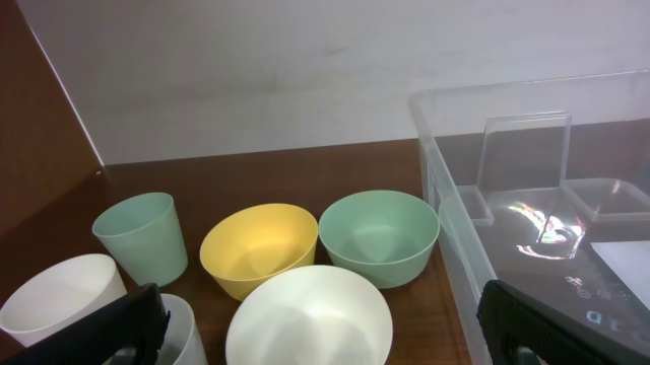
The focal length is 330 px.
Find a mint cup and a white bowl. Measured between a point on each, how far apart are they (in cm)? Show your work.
Mint cup: pixel (380, 224), depth: about 38.7 cm
White bowl: pixel (312, 319), depth: about 28.4 cm
Offset in the image plane: about 10.3 cm
Depth offset = 38.7 - 28.4 = 10.3 cm
Straight-line distance = sqrt(offset in the image plane^2 + depth offset^2) = sqrt(10.3^2 + 10.3^2) = 14.6 cm
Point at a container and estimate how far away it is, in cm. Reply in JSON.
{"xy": [260, 242], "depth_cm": 38.8}
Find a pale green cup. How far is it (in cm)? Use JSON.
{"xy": [136, 214], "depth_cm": 35.8}
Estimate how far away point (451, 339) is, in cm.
26.1
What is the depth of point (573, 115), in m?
0.38
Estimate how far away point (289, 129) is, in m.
0.63
